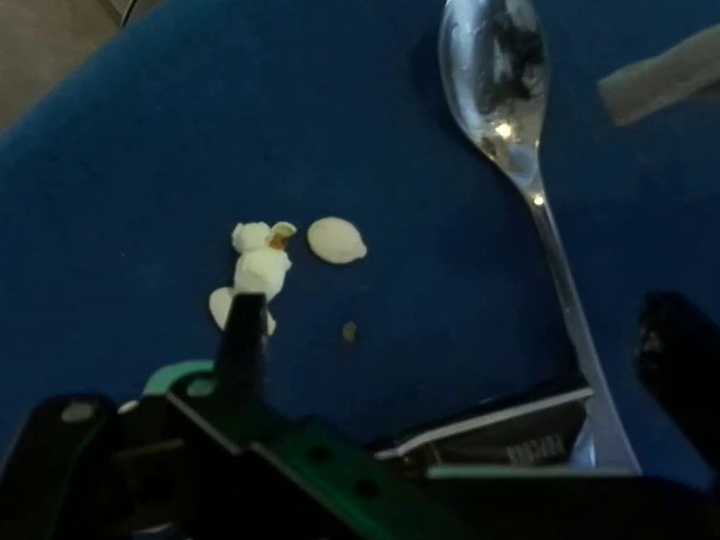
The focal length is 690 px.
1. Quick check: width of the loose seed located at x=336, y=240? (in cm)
Close to 1.5 centimeters.
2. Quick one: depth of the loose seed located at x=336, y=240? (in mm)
The depth is 205 millimeters.
